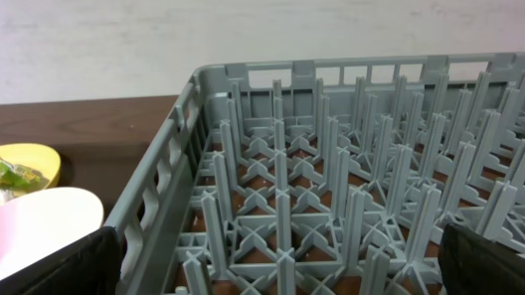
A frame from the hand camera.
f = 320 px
Which way should the end effector shift to line up with the pink-white bowl seen at (x=48, y=218), left or right? Left
would 3 inches of forward travel leave the gripper short of the pink-white bowl seen at (x=48, y=218)
(Y/N) Y
